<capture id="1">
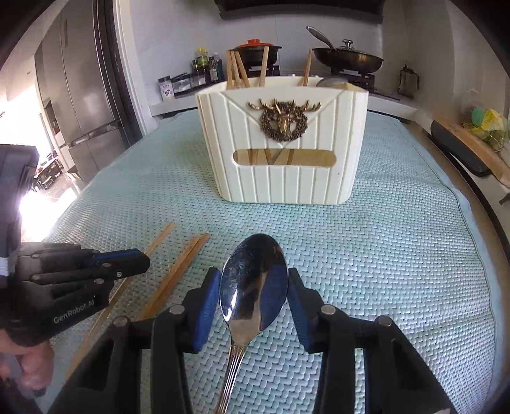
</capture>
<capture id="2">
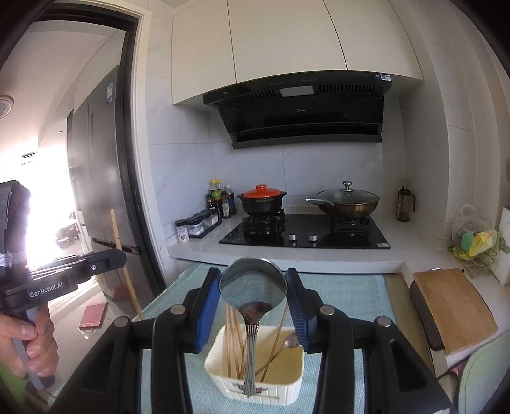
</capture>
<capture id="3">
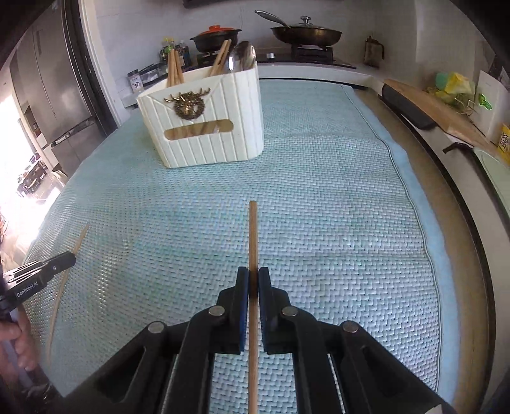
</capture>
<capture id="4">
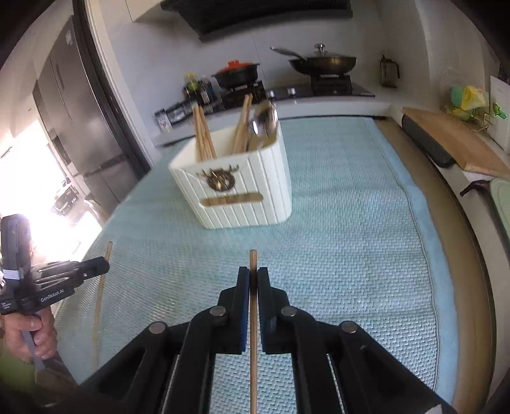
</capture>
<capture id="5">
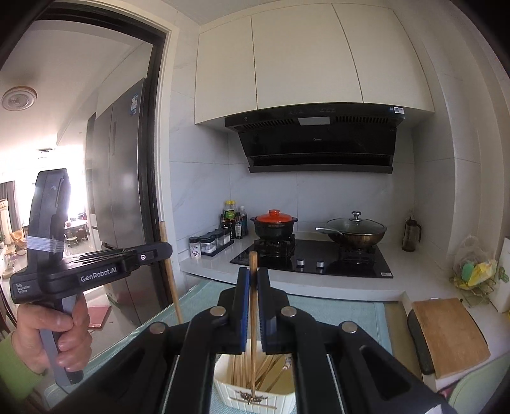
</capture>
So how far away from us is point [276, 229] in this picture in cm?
95.3
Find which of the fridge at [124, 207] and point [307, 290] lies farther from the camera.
fridge at [124, 207]
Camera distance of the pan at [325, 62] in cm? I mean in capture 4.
53.8
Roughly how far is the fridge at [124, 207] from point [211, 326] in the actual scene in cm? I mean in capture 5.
117.8
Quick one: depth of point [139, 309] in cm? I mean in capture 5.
119.5
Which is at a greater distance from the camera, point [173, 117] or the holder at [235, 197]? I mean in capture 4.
point [173, 117]
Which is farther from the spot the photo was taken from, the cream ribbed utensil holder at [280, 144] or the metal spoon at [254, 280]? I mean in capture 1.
cream ribbed utensil holder
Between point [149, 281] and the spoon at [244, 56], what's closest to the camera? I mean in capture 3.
point [149, 281]
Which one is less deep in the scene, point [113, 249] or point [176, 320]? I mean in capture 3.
point [176, 320]
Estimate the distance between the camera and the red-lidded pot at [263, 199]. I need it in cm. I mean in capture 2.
90.0
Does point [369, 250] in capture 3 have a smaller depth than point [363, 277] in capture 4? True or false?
True.
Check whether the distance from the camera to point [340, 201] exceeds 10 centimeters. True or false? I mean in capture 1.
True.
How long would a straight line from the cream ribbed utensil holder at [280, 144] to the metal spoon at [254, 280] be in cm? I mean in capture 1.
11.7
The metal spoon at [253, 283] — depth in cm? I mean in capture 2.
10.2
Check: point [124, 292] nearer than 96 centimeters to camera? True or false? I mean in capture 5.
False.
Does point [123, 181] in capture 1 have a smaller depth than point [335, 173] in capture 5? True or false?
True.
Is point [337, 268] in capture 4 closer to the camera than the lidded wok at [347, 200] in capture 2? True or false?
True.
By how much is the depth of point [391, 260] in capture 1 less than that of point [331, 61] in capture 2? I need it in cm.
40.7
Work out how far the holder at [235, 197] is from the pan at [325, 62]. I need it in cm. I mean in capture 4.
71.7
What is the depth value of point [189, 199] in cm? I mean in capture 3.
22.6
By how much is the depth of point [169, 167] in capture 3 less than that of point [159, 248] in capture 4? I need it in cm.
5.6
